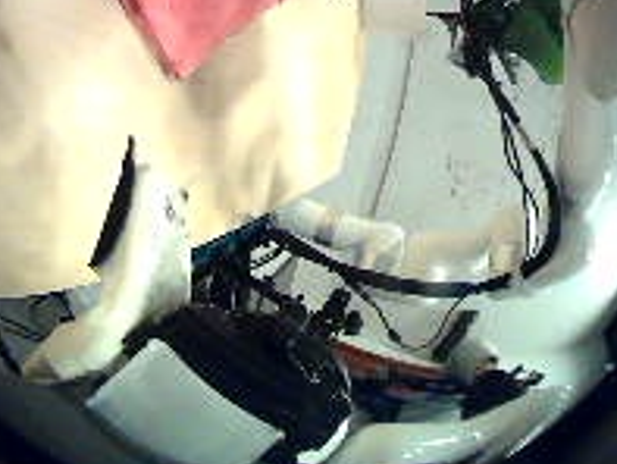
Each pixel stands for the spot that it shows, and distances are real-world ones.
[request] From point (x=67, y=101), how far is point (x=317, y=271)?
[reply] 167 cm
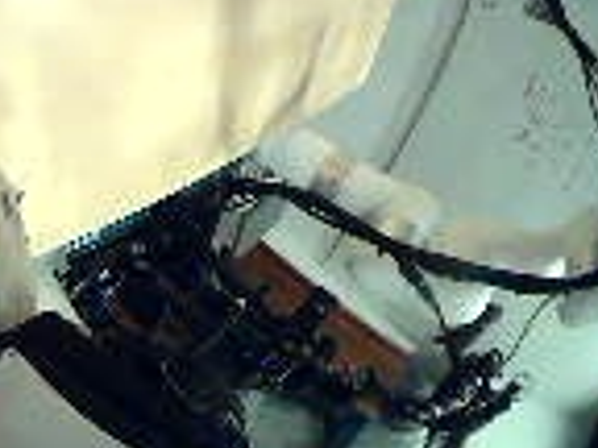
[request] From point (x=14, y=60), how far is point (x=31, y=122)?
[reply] 5 cm
